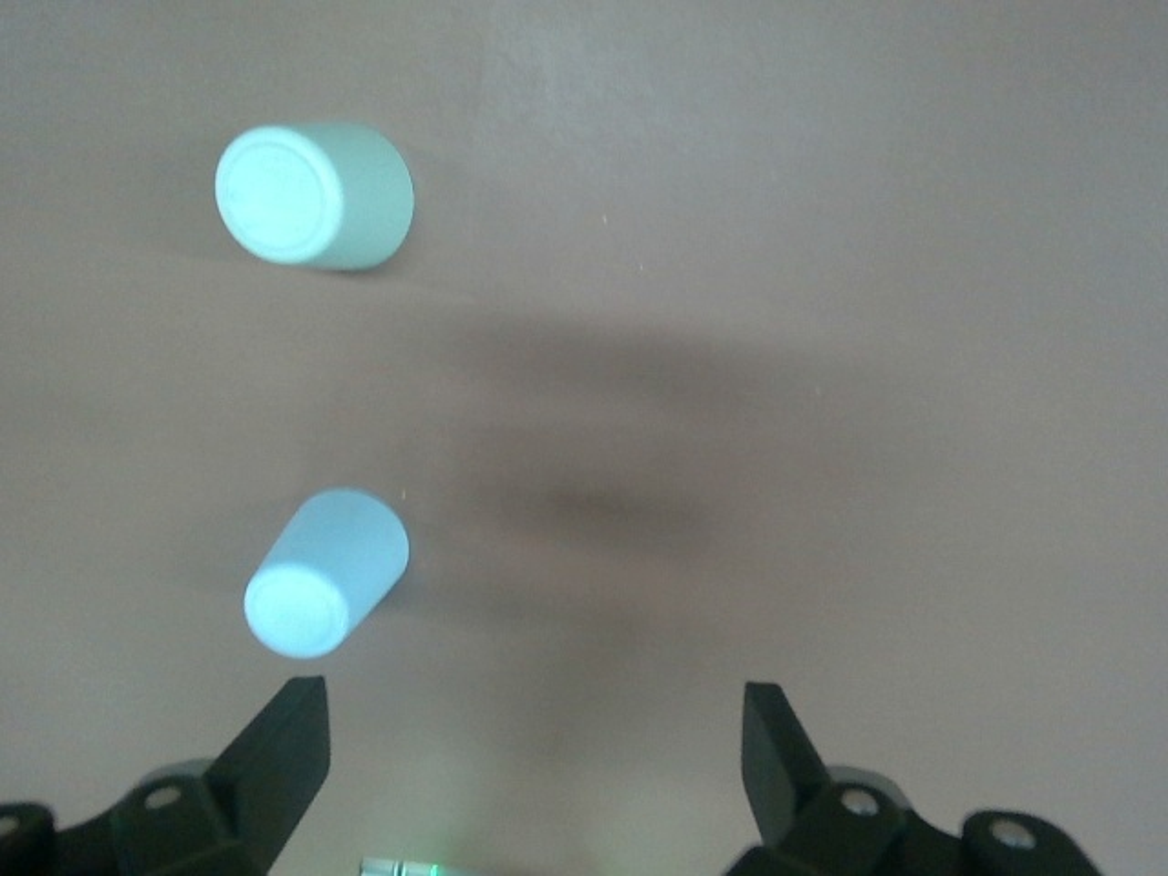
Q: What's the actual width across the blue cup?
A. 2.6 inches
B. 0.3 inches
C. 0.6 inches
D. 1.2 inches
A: A. 2.6 inches
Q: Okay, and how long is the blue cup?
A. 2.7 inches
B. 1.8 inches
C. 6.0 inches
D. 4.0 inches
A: D. 4.0 inches
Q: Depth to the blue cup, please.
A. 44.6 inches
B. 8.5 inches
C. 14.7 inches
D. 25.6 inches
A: C. 14.7 inches
